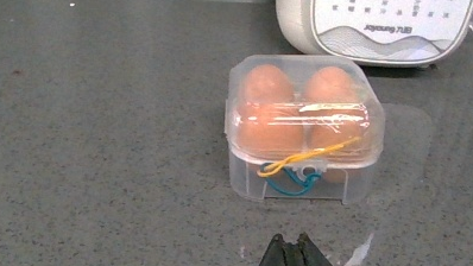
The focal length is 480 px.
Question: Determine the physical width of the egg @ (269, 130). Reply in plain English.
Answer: The real-world width of the egg @ (269, 130) is close to 1.6 inches.

